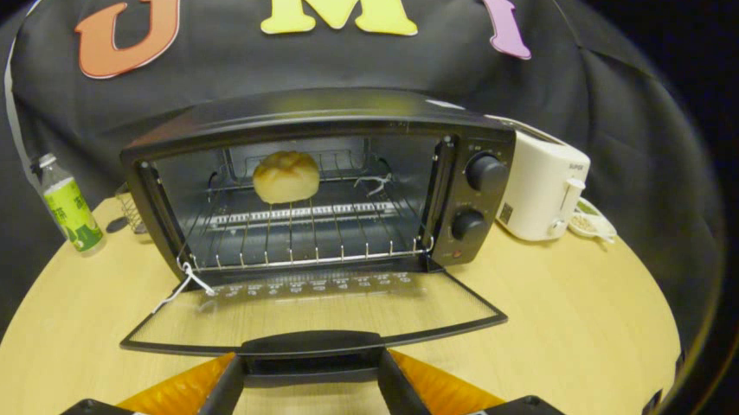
Find the depth of the white appliance at [541, 188]. I need it in millimetres. No need to be exact. Spell it out.

Three hundred twenty-five millimetres

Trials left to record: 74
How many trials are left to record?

There are 74 trials left to record.

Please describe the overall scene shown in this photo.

A black toaster oven with its door lowered stands on a light wooden table, and a round, bread-like item rests on the rack inside. A white toaster is on the right, and a bottle with a green label is on the left. Colourful cut-out letters are attached to the black cloth backdrop behind the table.

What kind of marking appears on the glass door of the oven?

A row of small, pale printed symbols runs along the glass near the hinge.

I want to know how far the green-labelled bottle at [69, 205] is from the white appliance at [541, 188]. I need it in millimetres. No need to be exact. Spell it out.

Six hundred fifty-six millimetres

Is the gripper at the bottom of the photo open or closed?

It is open.

